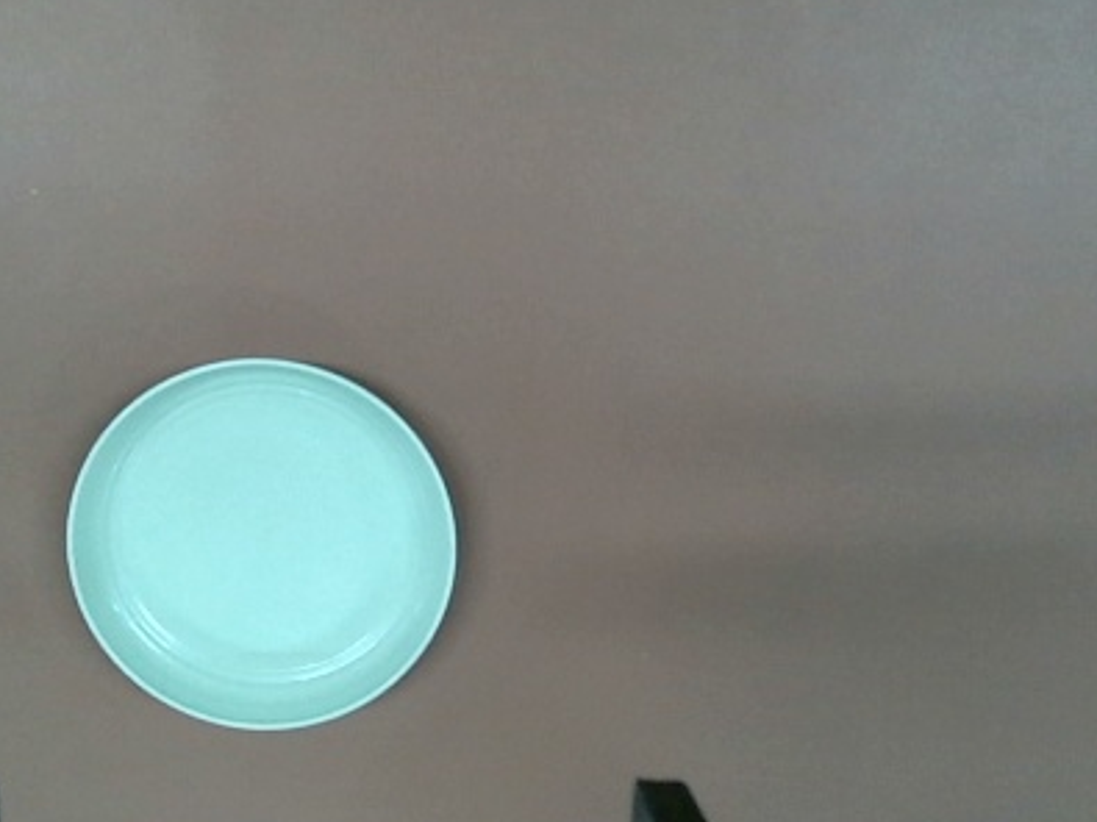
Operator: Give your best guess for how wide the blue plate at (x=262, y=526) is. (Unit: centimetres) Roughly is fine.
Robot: 20 cm.
